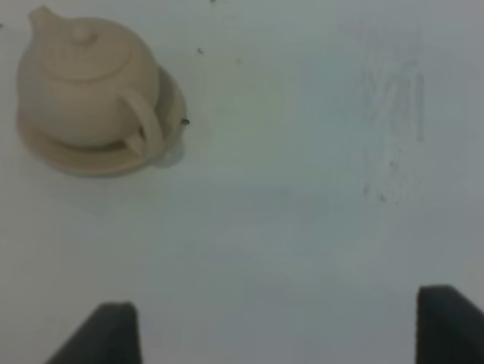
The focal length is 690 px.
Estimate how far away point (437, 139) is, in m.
0.464
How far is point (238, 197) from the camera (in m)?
0.429
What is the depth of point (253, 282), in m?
0.394
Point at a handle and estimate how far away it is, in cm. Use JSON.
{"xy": [135, 101], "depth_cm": 41.2}
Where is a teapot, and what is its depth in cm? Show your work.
Pixel: (88, 71)
Edge pixels: (18, 69), (157, 98)
Apparent size = sqrt((157 - 18)^2 + (98 - 69)^2) = 142 px
Physical size ≈ 8.5 cm
Depth = focal length * physical size / apparent size = 690 * 8.5 / 142 = 41.3 cm
